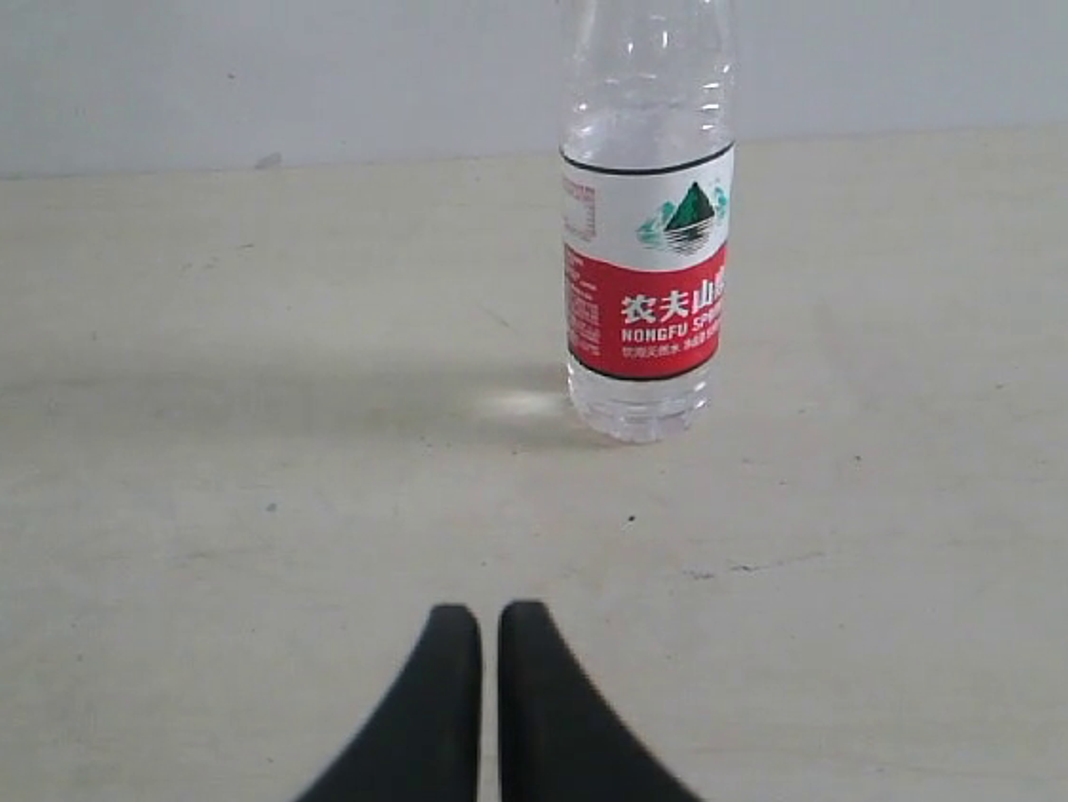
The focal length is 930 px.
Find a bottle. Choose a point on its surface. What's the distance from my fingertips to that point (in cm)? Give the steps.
Where the fingertips would meet: pixel (491, 665), depth ≈ 12.0 cm
Bottle: pixel (647, 137), depth ≈ 32.2 cm
Ahead = object depth − fingertip depth = 32.2 − 12.0 = 20.2 cm
Right of the fingertips ≈ 5.2 cm
Down from the fingertips ≈ -12.7 cm
Straight-line distance = √(ahead² + right² + down²) = √(20.2² + 5.2² + (-12.7)²) = 24.4 cm
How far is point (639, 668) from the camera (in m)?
0.312
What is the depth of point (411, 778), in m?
0.077
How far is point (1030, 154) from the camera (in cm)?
59.5
